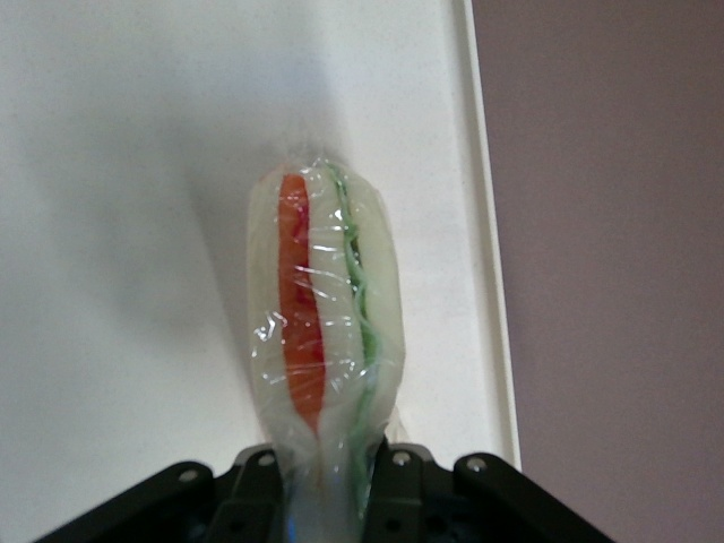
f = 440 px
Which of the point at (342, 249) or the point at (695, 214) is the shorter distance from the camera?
Of the point at (342, 249) and the point at (695, 214), the lower depth value goes to the point at (342, 249).
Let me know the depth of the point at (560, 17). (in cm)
Relative to the camera, the point at (560, 17) sits at a depth of 19.5 centimeters.
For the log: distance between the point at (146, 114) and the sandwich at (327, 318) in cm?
The estimated distance from the sandwich at (327, 318) to the point at (146, 114) is 12.2 centimeters.
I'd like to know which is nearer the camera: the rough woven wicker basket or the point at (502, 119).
I can't tell, because I don't see any rough woven wicker basket.
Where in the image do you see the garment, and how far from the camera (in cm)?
No garment in view, so I can't say.
